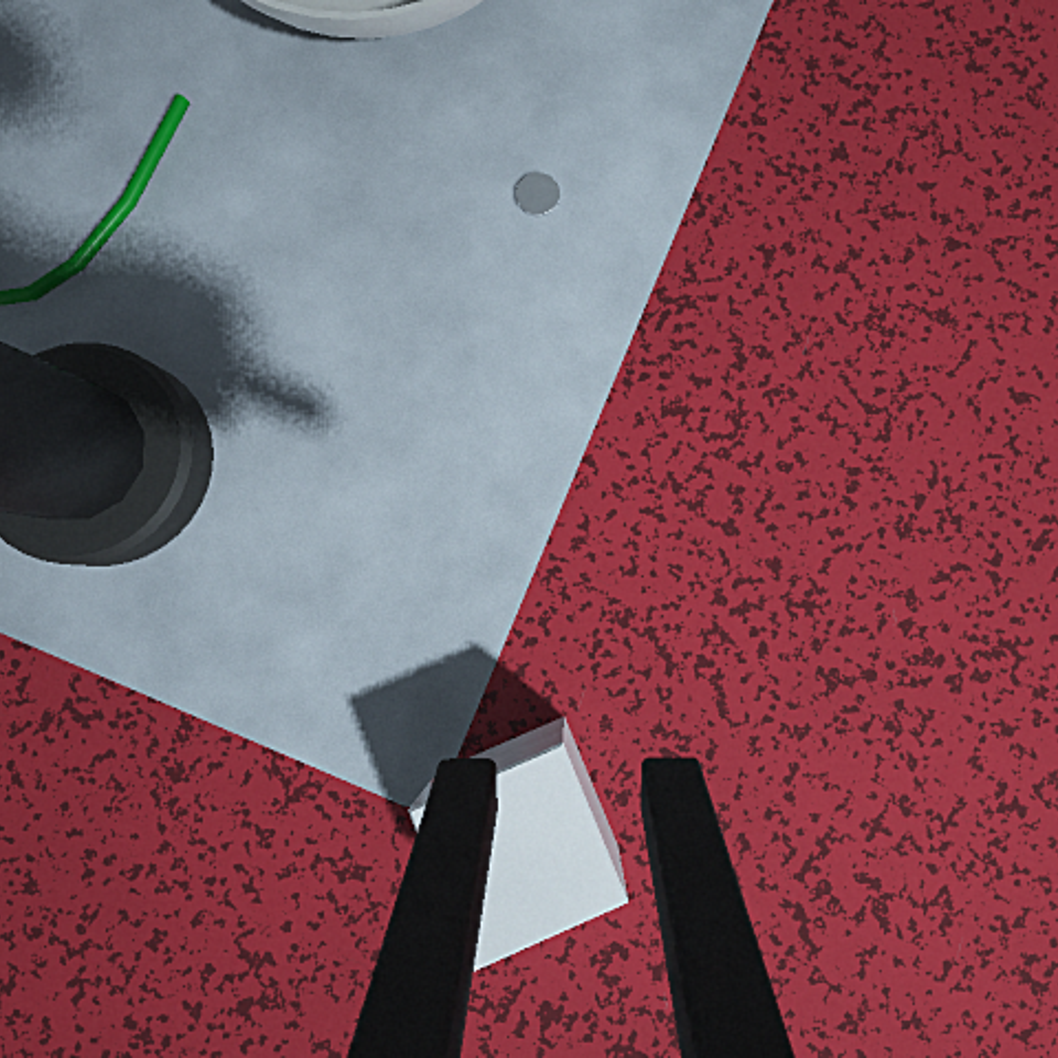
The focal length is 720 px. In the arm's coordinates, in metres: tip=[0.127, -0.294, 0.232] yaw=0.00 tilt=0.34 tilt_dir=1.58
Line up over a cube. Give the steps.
Cube: at (543, 845)
Going straight down, the gripper lands at: (571, 675)
Gap right in the picture ≈ -0.009 m
Gap up in the picture ≈ -0.049 m
Picture right, in the arm's axes = (cos(yaw), sin(yaw)) = (cos(0.00), sin(0.00)) = (1.000, 0.000)
Picture up, in the arm's axes = (-sin(yaw), cos(yaw)) = (0.000, 1.000)
Move = gap right × picture right + gap up × picture up = -0.009 × (1.000, 0.000) + (-0.049) × (0.000, 1.000) = (-0.009, -0.049) m
Target = tip + move = (0.127, -0.294) + (-0.009, -0.049) = (0.118, -0.343) m
Distance to move = √((-0.009)² + (-0.049)²) = 0.050 m
Already lined up (within 0.02 m)? 0.050 ≥ 0.02, so no
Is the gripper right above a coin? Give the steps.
Coin: at (536, 195)
Going straight down, the gripper lands at: (571, 675)
Gap right in the picture ≈ -0.013 m
Gap up in the picture ≈ 0.206 m
Picture right, in the arm's axes = (cos(yaw), sin(yaw)) = (cos(0.00), sin(0.00)) = (1.000, 0.000)
Picture up, in the arm's axes = (-sin(yaw), cos(yaw)) = (0.000, 1.000)
Move = gap right × picture right + gap up × picture up = -0.013 × (1.000, 0.000) + 0.206 × (0.000, 1.000) = (-0.013, 0.206) m
Target = tip + move = (0.127, -0.294) + (-0.013, 0.206) = (0.114, -0.088) m
Distance to move = √((-0.013)² + 0.206²) = 0.206 m
Lined up (within 0.02 m)? 0.206 ≥ 0.02, so no
